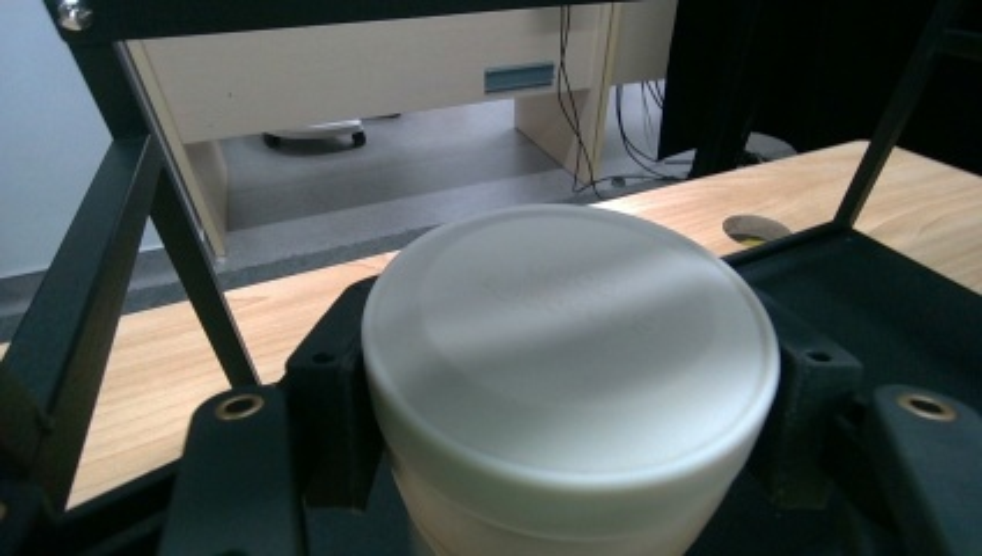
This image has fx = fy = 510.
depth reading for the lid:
71 mm
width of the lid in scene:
59 mm
